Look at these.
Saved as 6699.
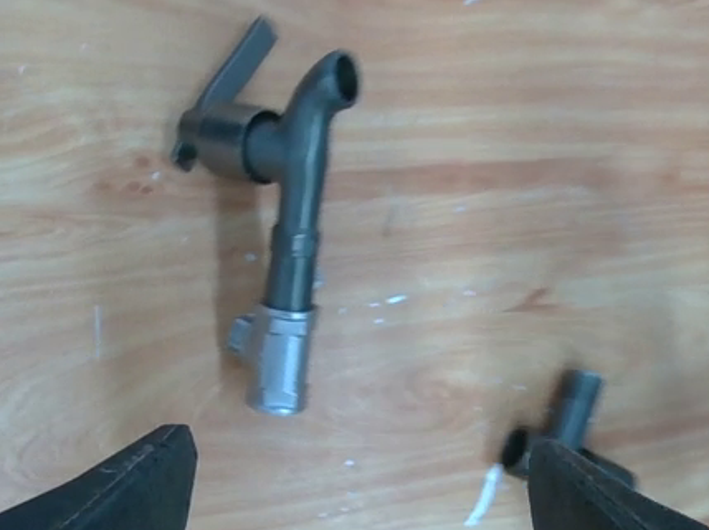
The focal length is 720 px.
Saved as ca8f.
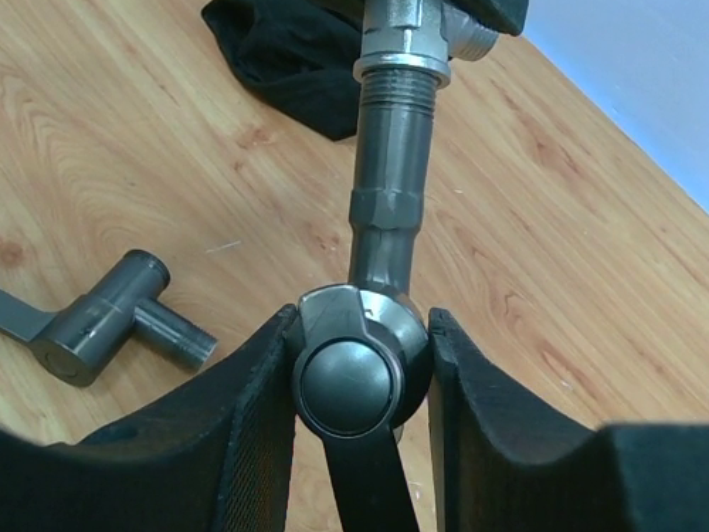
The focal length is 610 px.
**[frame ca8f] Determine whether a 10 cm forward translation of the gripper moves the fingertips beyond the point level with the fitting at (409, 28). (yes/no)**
Yes

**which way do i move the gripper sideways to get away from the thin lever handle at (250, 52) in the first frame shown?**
right

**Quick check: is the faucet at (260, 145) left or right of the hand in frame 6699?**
left

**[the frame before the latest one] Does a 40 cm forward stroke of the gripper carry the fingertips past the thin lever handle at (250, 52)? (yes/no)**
Yes

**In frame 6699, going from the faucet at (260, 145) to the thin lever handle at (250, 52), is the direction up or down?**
up

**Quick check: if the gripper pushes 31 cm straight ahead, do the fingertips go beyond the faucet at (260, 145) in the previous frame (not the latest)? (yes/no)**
Yes

